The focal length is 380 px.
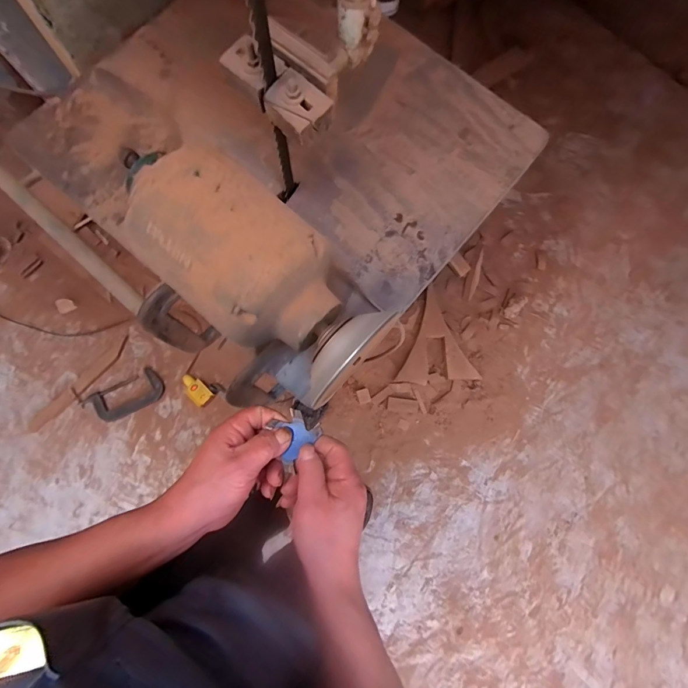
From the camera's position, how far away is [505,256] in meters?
1.432

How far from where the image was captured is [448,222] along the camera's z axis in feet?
1.842

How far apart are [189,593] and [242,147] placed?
57.6cm

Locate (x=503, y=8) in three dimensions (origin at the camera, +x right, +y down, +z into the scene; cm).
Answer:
(68.4, -143.9, 163.2)

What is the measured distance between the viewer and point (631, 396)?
1352 millimetres

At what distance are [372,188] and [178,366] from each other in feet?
3.397

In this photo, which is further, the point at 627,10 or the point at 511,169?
the point at 627,10

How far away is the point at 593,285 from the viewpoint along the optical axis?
145.7 cm

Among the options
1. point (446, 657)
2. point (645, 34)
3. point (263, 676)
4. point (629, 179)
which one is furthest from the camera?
point (645, 34)

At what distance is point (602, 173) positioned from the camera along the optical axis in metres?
1.542

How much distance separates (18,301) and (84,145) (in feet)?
3.772

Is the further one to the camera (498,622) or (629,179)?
(629,179)

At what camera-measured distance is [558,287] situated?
1444mm

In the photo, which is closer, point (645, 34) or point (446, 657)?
point (446, 657)

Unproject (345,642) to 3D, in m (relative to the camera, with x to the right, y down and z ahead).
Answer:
(0.001, 0.242, 0.308)

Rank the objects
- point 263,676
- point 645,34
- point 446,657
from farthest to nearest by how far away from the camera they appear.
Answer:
1. point 645,34
2. point 446,657
3. point 263,676

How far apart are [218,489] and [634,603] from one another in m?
1.546

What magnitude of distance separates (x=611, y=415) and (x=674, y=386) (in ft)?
0.887

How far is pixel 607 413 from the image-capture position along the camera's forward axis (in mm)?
1330

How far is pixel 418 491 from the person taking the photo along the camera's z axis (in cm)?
128.1

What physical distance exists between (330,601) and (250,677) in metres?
0.077

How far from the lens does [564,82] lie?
1.631 metres

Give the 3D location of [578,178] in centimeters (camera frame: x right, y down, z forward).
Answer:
(96.1, -68.1, 156.3)
